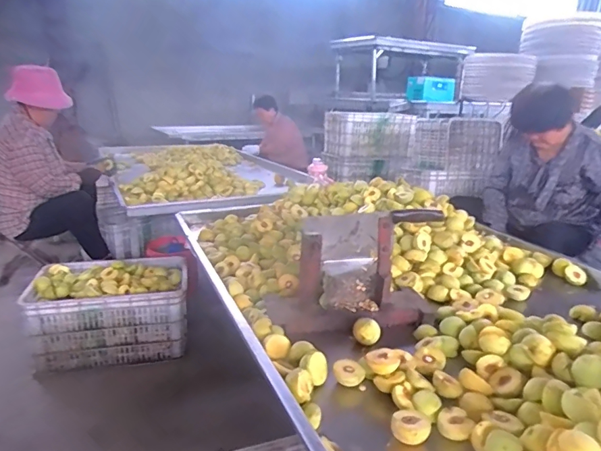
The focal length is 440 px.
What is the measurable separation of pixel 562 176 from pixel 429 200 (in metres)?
0.704

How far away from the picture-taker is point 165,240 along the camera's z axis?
197.2 centimetres

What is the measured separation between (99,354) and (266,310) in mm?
741

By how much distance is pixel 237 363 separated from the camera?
1427 millimetres

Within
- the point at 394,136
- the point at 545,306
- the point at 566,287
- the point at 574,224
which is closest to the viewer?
the point at 545,306

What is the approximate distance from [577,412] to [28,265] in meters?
2.060

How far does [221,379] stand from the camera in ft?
4.575

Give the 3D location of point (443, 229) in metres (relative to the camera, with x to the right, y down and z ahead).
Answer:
(0.485, 0.013, 1.507)

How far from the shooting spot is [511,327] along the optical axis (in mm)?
1002

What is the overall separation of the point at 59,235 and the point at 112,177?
376mm

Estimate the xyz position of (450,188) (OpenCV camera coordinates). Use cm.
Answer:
(76.1, -18.7, 225.8)

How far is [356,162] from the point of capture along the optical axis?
9.097ft

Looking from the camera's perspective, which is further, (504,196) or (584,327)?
(504,196)

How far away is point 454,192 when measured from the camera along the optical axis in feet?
7.428

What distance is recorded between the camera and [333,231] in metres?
1.043

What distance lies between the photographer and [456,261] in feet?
4.411

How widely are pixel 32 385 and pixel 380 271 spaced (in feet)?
3.818

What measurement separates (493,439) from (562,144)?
154.0 cm

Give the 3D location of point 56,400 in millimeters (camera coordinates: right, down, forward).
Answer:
(-743, 533, 1351)

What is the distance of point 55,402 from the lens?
1.343 m

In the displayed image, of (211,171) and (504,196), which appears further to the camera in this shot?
(211,171)

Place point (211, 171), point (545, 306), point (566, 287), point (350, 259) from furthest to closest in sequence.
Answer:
point (211, 171) → point (566, 287) → point (545, 306) → point (350, 259)

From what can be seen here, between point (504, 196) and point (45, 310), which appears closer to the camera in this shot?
point (45, 310)
